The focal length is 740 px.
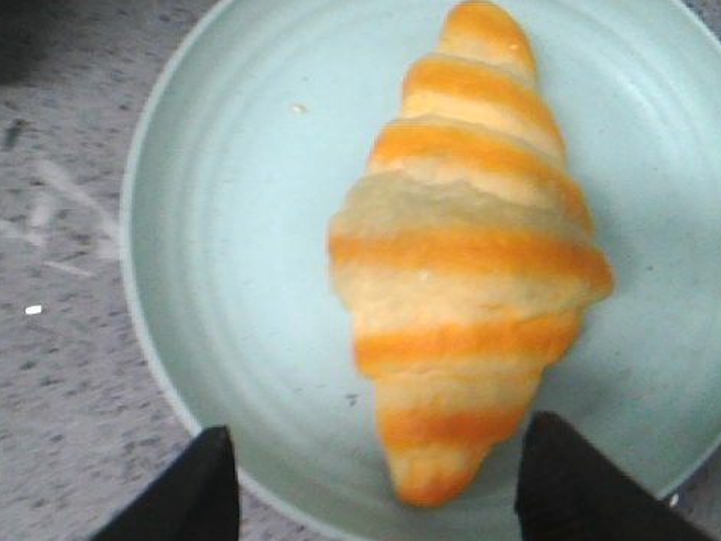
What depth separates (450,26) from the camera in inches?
9.53

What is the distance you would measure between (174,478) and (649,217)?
0.203 metres

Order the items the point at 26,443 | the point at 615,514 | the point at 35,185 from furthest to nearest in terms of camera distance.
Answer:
the point at 35,185 > the point at 26,443 > the point at 615,514

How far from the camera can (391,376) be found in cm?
21.0

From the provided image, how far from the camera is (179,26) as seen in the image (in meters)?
0.273

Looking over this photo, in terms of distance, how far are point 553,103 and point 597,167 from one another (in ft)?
0.091

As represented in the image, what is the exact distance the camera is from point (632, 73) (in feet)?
0.845

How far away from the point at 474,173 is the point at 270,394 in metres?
0.093

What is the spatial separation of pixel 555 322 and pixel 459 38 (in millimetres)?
96

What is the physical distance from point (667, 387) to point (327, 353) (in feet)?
0.360

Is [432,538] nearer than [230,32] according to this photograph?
Yes

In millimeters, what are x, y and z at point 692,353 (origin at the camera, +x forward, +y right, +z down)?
(237, 107, 27)

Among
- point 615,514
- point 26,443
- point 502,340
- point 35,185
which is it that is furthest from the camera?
point 35,185

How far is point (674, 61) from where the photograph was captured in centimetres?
25.0

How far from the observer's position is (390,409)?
0.211 m

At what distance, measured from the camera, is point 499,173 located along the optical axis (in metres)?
0.210

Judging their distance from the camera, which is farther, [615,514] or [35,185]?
[35,185]

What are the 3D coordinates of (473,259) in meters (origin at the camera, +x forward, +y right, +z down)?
(0.200, 0.031, -0.003)

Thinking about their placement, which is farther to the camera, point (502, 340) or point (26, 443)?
point (26, 443)

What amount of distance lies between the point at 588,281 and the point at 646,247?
0.050m

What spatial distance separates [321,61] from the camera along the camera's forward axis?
265 mm

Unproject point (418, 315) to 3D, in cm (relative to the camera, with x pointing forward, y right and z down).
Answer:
(20.5, 1.6, 1.3)

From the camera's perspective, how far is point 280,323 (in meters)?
0.243
